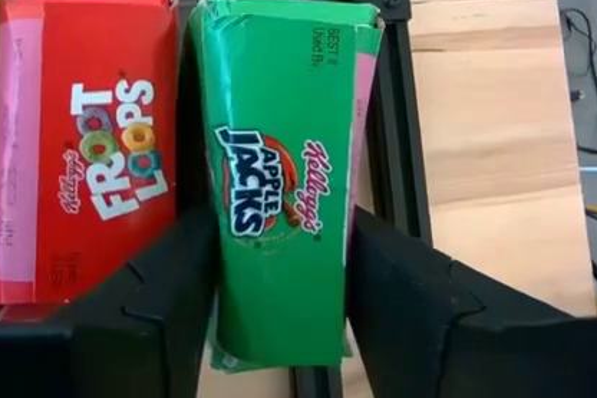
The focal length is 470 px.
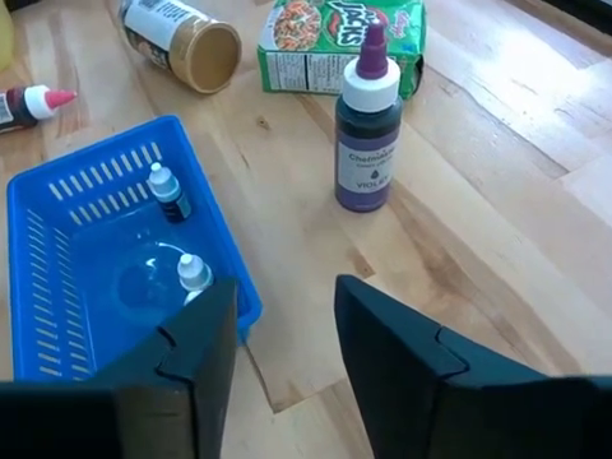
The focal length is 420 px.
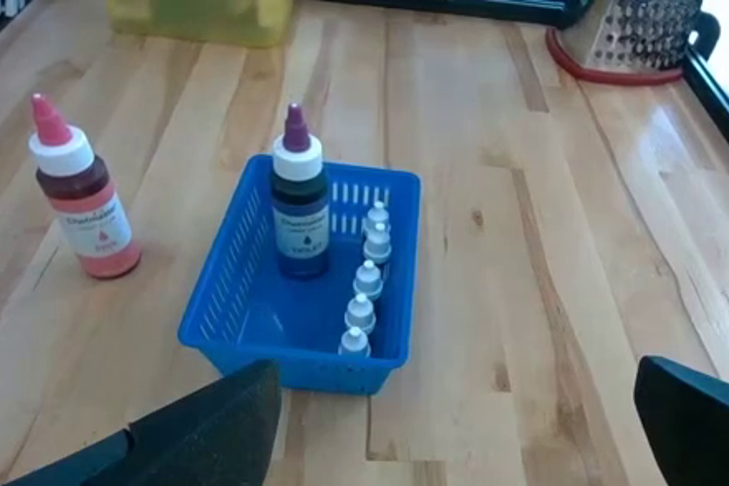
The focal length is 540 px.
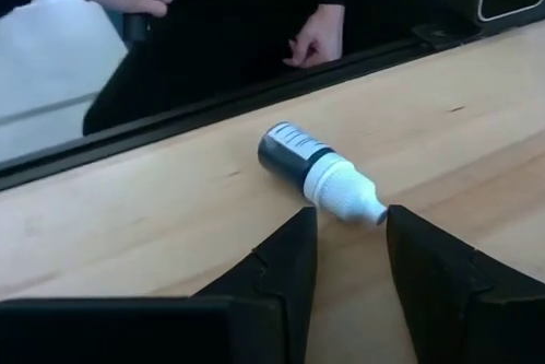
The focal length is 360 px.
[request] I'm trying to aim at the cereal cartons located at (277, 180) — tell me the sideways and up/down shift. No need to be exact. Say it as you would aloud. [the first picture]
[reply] left four millimetres / up twenty-one millimetres
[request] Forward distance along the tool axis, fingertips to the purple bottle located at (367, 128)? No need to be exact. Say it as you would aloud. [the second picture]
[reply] one hundred twenty millimetres
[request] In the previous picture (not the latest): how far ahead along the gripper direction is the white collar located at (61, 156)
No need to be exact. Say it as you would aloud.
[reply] one hundred ninety-three millimetres
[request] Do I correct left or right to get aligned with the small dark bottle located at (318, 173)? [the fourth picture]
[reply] left
